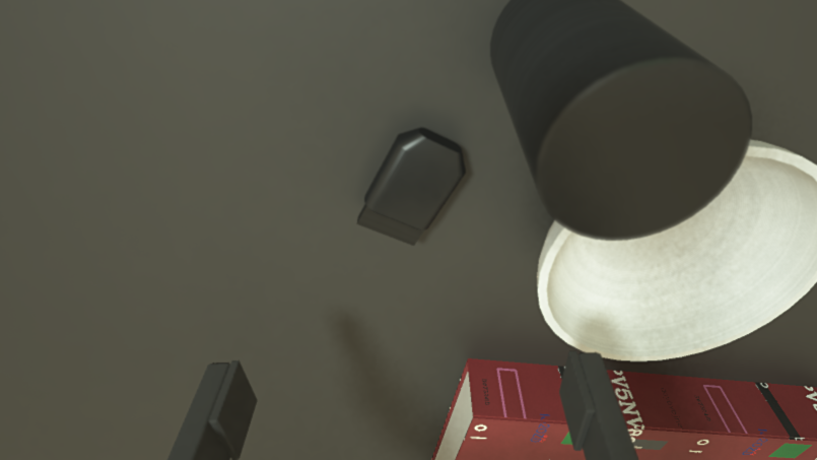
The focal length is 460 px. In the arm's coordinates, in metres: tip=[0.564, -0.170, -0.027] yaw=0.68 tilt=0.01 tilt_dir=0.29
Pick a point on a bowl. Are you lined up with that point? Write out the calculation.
Bowl: pixel (697, 266)
Going straight down, the gripper lands at: (408, 241)
Gap right in the picture ~ 0.118 m
Gap up in the picture ~ -0.013 m
Picture right, in the arm's axes = (cos(yaw), sin(yaw)) = (cos(0.68), sin(0.68)) = (0.778, 0.629)
Picture up, in the arm's axes = (-sin(yaw), cos(yaw)) = (-0.629, 0.778)
Move = gap right * picture right + gap up * picture up = 0.118 * (0.778, 0.629) + (-0.013) * (-0.629, 0.778) = (0.100, 0.064) m
Target = tip + move = (0.564, -0.170) + (0.100, 0.064) = (0.664, -0.106) m
Length of the move = sqrt(0.100**2 + 0.064**2) = 0.119 m
Lined up (within 0.02 m)? 0.119 >= 0.02, so no
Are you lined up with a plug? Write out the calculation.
Plug: pixel (412, 185)
Going straight down, the gripper lands at: (408, 241)
Gap right in the picture ~ 0.003 m
Gap up in the picture ~ 0.036 m
Picture right, in the arm's axes = (cos(yaw), sin(yaw)) = (cos(0.68), sin(0.68)) = (0.778, 0.629)
Picture up, in the arm's axes = (-sin(yaw), cos(yaw)) = (-0.629, 0.778)
Move = gap right * picture right + gap up * picture up = 0.003 * (0.778, 0.629) + 0.036 * (-0.629, 0.778) = (-0.020, 0.030) m
Target = tip + move = (0.564, -0.170) + (-0.020, 0.030) = (0.544, -0.140) m
Length of the move = sqrt((-0.020)**2 + 0.030**2) = 0.036 m
Lined up (within 0.02 m)? 0.036 >= 0.02, so no
